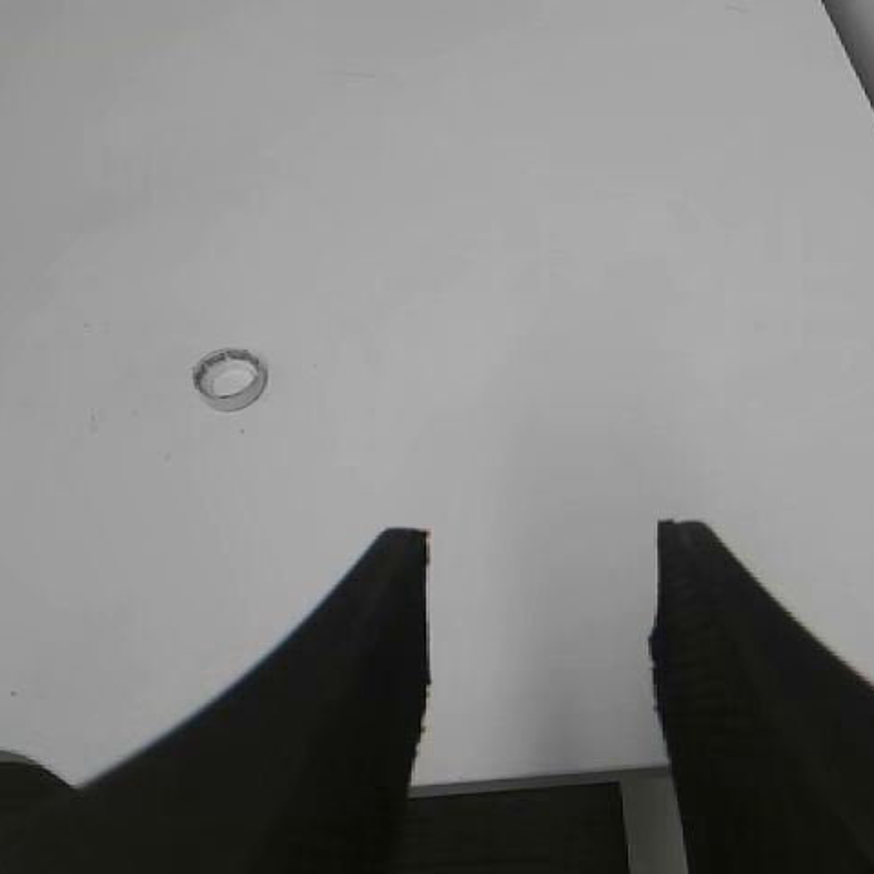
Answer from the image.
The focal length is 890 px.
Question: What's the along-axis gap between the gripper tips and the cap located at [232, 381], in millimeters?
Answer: about 297 mm

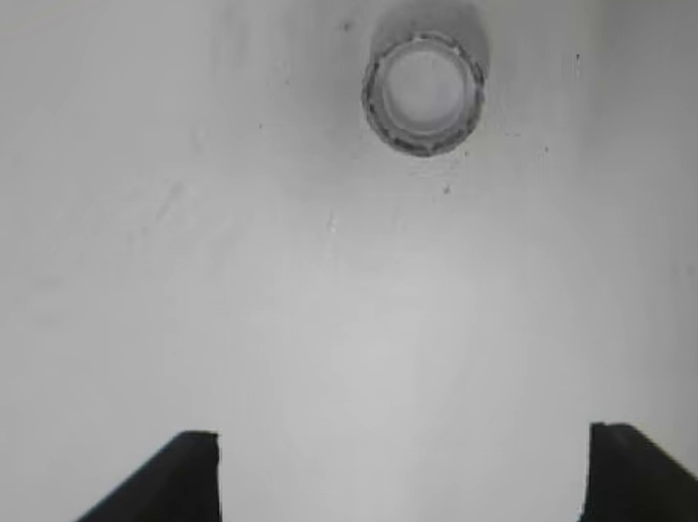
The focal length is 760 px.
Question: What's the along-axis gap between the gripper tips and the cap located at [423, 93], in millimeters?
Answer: about 100 mm

